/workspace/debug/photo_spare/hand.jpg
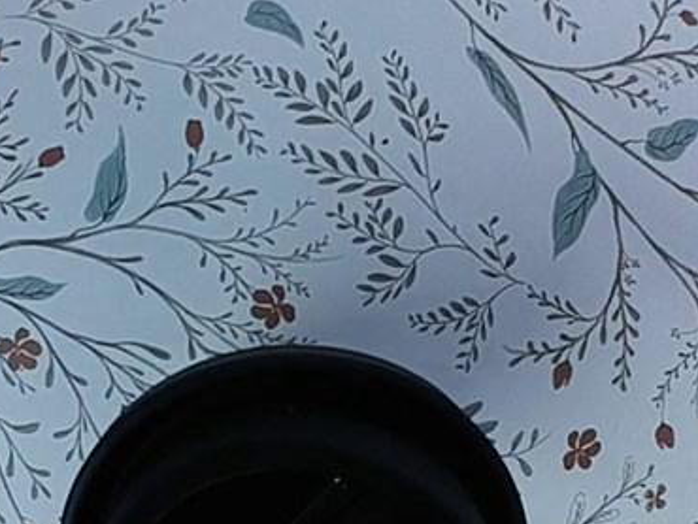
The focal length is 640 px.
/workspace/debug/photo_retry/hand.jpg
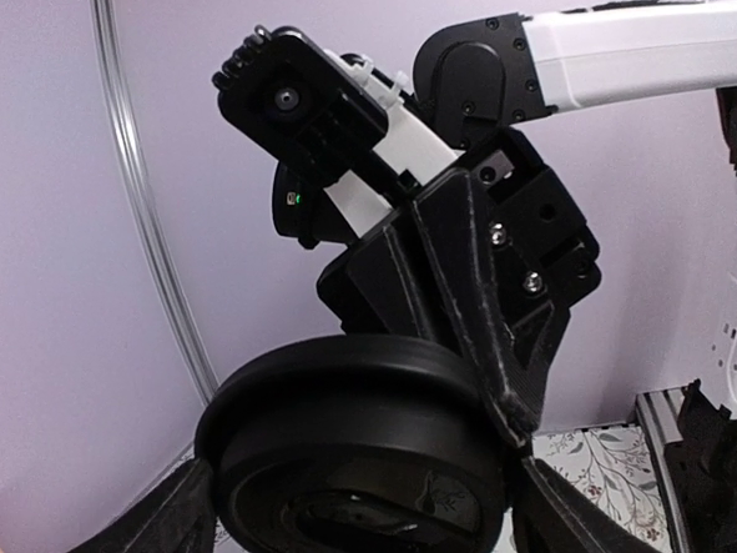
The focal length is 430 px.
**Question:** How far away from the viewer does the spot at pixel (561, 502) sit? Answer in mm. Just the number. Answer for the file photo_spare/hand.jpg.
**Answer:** 226

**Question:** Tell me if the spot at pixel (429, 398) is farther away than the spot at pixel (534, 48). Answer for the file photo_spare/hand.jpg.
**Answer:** No

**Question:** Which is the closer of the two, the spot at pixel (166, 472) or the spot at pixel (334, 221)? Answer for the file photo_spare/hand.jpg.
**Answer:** spot at pixel (166, 472)

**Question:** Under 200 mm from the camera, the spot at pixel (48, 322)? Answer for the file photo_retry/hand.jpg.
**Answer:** No

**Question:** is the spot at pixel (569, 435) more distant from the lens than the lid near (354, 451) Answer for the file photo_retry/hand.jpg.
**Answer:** Yes

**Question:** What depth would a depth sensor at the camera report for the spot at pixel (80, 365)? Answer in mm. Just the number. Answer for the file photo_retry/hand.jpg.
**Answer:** 523

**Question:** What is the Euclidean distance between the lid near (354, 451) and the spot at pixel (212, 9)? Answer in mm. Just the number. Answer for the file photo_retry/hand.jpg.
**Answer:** 662

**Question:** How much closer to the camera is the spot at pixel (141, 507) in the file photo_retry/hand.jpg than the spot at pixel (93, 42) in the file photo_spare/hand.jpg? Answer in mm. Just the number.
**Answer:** 135

